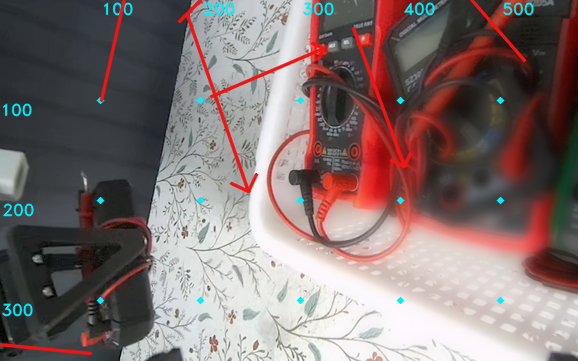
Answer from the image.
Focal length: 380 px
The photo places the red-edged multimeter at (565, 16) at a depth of 18cm.
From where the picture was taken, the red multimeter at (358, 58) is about 26cm away.
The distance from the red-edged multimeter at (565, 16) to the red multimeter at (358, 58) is 13cm.
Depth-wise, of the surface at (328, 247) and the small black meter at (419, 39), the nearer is the small black meter at (419, 39).
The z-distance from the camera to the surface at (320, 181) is 29cm.
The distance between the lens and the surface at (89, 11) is 68cm.
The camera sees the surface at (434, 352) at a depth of 30cm.
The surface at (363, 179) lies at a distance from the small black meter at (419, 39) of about 9cm.
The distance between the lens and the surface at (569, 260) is 21cm.
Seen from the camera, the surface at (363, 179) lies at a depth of 25cm.
